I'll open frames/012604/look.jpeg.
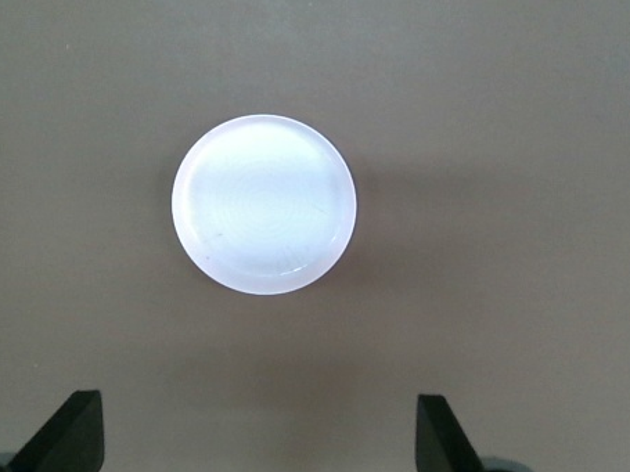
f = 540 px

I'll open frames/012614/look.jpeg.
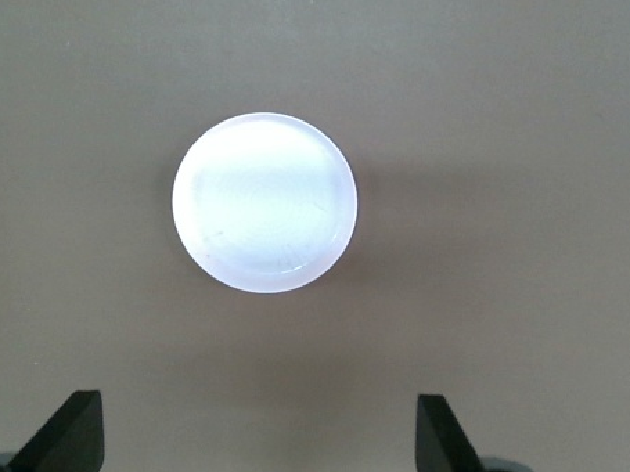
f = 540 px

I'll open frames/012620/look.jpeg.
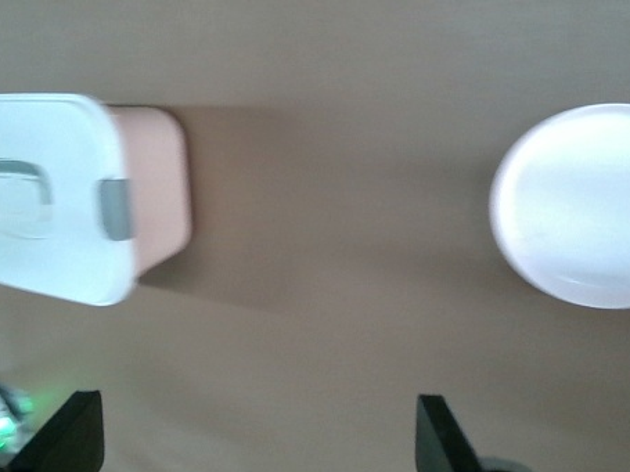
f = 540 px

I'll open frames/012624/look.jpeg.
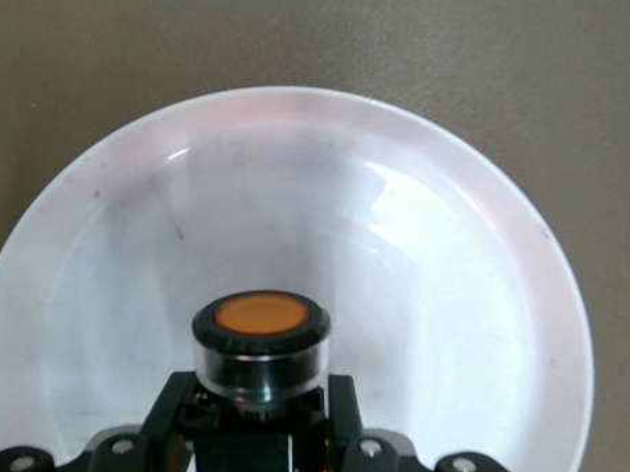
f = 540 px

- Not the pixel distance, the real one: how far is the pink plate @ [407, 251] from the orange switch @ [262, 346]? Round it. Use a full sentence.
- The pink plate @ [407, 251] and the orange switch @ [262, 346] sit about 6 cm from each other.
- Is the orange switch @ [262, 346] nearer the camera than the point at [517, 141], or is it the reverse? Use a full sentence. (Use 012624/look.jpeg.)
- In the comparison between the orange switch @ [262, 346] and the point at [517, 141], the closer to the camera is the orange switch @ [262, 346].
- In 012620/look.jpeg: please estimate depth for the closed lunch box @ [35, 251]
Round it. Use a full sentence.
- The distance from the camera to the closed lunch box @ [35, 251] is 63 cm.
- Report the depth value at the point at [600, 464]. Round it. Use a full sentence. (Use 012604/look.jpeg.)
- The range from the camera to the point at [600, 464] is 63 cm.
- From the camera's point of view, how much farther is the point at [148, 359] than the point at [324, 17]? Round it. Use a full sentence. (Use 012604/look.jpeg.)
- Depth-wise, the point at [148, 359] exceeds the point at [324, 17] by 9 cm.
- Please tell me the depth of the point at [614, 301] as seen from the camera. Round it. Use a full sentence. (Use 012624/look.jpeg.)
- Measured from the camera, the point at [614, 301] is 18 cm away.
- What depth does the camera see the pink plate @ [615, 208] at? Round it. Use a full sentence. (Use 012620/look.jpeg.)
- Relative to the camera, the pink plate @ [615, 208] sits at a depth of 48 cm.
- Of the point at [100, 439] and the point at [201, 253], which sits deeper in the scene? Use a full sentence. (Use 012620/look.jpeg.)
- Of the point at [100, 439] and the point at [201, 253], the more distant from the viewpoint is the point at [201, 253].
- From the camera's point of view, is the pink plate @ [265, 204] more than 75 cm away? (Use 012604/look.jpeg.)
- no
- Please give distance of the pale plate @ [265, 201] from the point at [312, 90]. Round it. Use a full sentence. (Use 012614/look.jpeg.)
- The distance from the pale plate @ [265, 201] to the point at [312, 90] is 12 cm.
